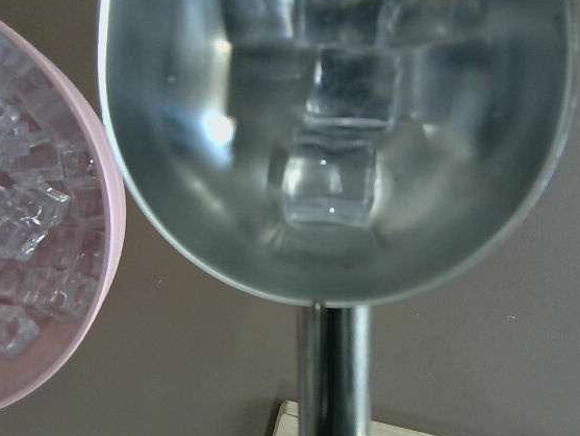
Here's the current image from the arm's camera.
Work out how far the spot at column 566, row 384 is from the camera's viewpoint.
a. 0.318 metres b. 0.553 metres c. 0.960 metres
a
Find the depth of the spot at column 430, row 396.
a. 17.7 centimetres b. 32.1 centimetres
b
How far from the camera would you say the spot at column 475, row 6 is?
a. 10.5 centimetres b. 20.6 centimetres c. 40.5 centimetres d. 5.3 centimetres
a
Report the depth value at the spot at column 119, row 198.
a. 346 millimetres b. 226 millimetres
b
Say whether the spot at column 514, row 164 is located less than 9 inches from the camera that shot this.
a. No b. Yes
b
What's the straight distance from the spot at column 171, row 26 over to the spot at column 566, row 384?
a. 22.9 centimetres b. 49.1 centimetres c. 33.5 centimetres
c
